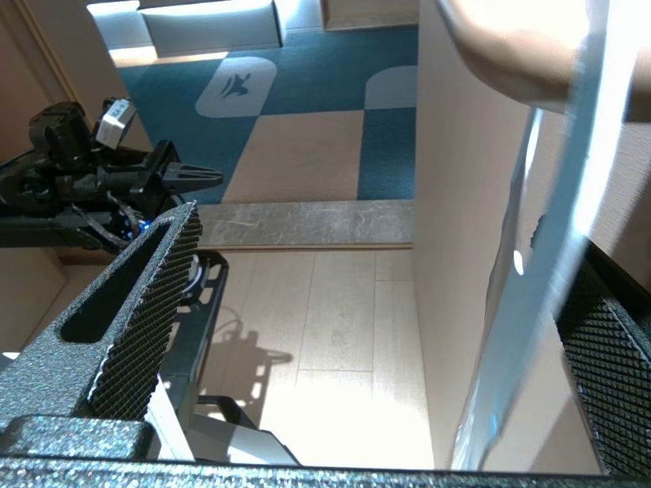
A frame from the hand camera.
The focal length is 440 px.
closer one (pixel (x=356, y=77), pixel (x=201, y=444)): pixel (x=201, y=444)
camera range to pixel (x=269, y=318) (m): 1.3
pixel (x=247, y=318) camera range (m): 1.3
